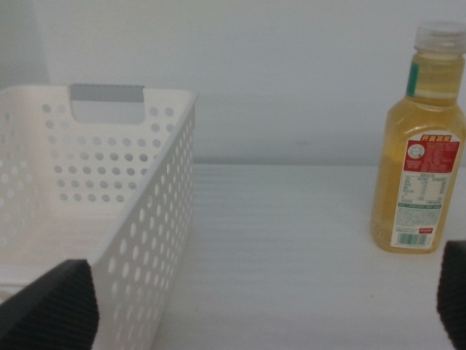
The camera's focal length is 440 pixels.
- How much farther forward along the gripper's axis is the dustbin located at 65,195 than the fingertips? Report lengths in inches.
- 12.4 in
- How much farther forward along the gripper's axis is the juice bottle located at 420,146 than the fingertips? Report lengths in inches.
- 9.4 in
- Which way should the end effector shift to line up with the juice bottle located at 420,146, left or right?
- right
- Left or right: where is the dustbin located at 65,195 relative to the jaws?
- left
